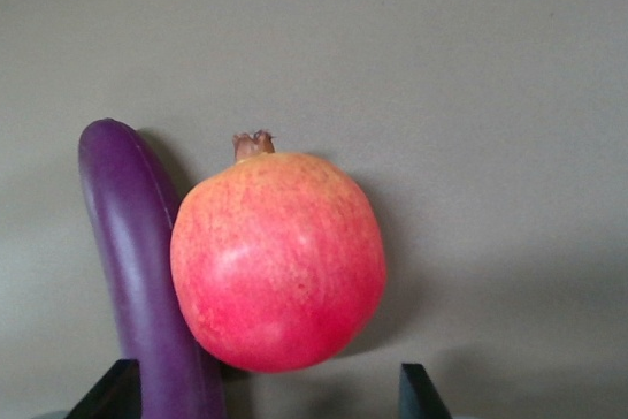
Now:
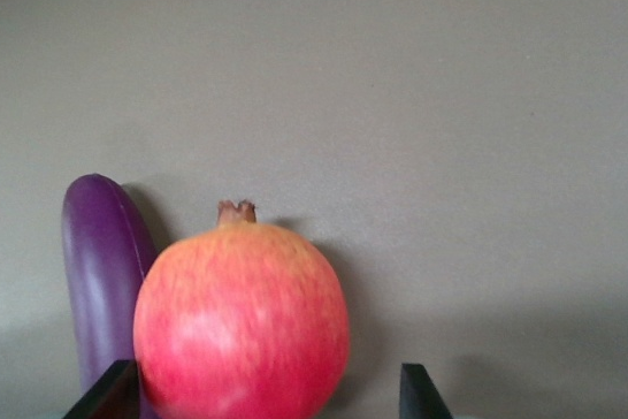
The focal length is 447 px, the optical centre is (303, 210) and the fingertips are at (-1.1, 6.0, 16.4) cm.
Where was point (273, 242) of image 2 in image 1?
[303, 169]
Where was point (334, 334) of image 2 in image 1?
[375, 253]
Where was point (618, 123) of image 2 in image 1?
out of view
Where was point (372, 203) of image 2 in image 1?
[391, 123]
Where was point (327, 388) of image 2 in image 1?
[375, 306]
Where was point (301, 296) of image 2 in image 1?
[341, 219]
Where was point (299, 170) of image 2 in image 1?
[314, 98]
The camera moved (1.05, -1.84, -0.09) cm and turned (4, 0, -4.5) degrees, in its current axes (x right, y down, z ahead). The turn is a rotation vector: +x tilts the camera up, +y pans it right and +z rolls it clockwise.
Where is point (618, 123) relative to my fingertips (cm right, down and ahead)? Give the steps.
In image 1: out of view, so can't triangulate
Estimated depth ≈ 17.6 cm
Right of the camera ≈ 12.6 cm
Down from the camera ≈ -3.5 cm
From the fingertips = (right, down, depth) − fingertips = (12.6, -3.5, 17.6) − (-1.1, 6.0, 16.4) = (13.7, -9.5, 1.2) cm
Is that point where the fingertips would close? no
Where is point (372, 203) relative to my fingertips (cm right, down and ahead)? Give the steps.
In image 1: (391, 123)
Lens distortion: small
Corrected for the turn = (391, 123) rotated by (-4, 0, 4.5) degrees = (395, 162)
Parallax in y = 162 − 203 = -41 px
Pixels from centre = 162 − 210 = -48 px
Depth = (focal length × move down − pixels from centre × move ahead) ÷ parallax = (447 × (-1.84) − (-48) × (-0.09)) ÷ (-41) = (-822.48 − 4.32) ÷ (-41) = -826.8 ÷ (-41) = 20.2 cm
Right of the camera = (x − centre x) × depth ÷ focal length = (372 − 303) × 20.2 ÷ 447 = 3.1 cm
Down from the camera = (y − centre y) × depth ÷ focal length = (203 − 210) × 20.2 ÷ 447 = -0.3 cm
From the fingertips = (right, down, depth) − fingertips = (3.1, -0.3, 20.2) − (-1.1, 6.0, 16.4) = (4.2, -6.3, 3.8) cm
Is that point where the fingertips would close? no
